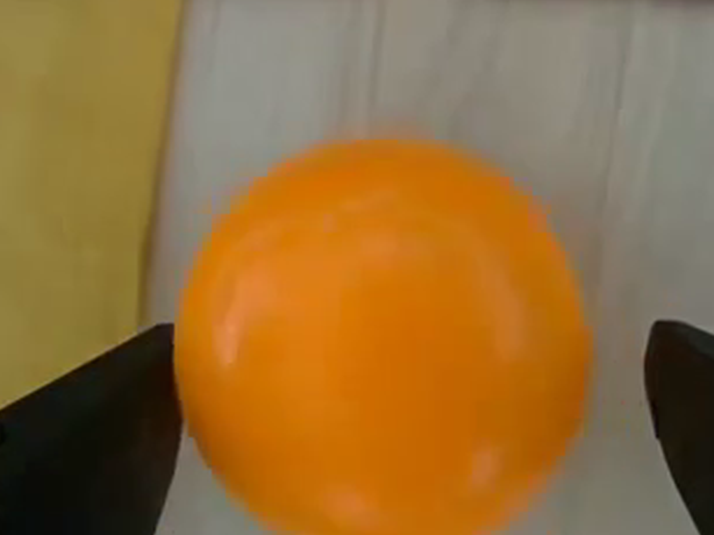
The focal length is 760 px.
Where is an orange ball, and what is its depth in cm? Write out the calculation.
Pixel: (380, 352)
Edge pixels: (175, 351), (591, 351)
Size in pixels = 591 - 175 = 416 px
Physical size ~ 5.0 cm
Depth = focal length * physical size / size in pixels = 760 * 5.0 / 416 = 9.1 cm
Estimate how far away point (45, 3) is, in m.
0.122
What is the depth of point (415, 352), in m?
0.083
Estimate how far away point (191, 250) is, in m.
0.122
